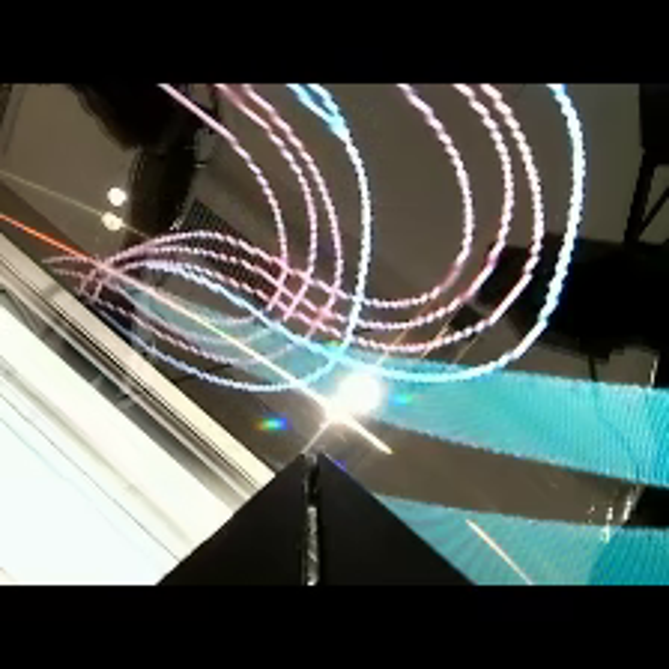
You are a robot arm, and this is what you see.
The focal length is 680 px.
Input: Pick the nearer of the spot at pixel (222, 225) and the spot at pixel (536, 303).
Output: Closer: the spot at pixel (536, 303)
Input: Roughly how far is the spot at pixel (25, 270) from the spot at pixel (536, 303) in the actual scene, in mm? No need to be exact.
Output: 250 millimetres or so.
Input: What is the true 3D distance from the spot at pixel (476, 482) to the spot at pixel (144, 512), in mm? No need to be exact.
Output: Roughly 170 millimetres in a straight line.
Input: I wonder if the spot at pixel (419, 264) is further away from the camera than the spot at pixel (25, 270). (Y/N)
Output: N.
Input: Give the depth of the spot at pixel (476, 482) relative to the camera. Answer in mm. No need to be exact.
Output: Somewhere near 280 millimetres.
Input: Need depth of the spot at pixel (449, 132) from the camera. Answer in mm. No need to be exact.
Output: Close to 240 millimetres.
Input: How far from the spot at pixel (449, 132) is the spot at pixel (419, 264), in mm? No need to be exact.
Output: Straight line: 48 millimetres.
